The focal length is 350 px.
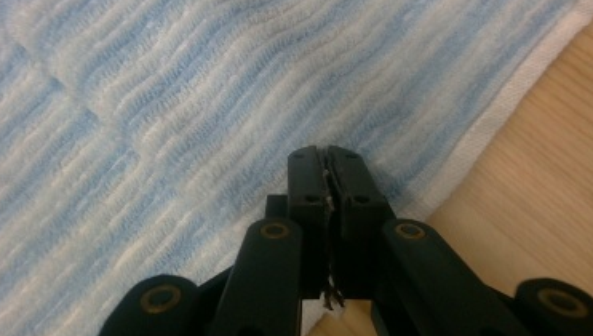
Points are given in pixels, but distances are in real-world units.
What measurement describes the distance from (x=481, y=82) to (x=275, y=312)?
106mm

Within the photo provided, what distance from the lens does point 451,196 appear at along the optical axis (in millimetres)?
115

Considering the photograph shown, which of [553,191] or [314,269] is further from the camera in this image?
[553,191]

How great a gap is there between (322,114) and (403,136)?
29 millimetres

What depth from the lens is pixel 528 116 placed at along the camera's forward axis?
0.383ft

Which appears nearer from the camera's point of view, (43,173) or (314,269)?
(314,269)

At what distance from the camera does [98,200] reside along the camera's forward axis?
0.121m

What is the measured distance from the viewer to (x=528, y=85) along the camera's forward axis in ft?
0.386

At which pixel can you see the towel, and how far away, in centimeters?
(189,90), 12.3 centimeters

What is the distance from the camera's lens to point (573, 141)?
11.5 cm

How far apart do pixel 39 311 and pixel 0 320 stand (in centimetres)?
1.4

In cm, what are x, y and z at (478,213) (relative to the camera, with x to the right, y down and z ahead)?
(5.9, 1.5, 11.4)

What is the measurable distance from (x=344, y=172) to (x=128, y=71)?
0.295ft

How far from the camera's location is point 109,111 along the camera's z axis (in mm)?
123

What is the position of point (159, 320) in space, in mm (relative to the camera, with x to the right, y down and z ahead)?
(-21, 23, 53)

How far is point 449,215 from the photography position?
115mm

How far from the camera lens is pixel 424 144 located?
0.385 ft
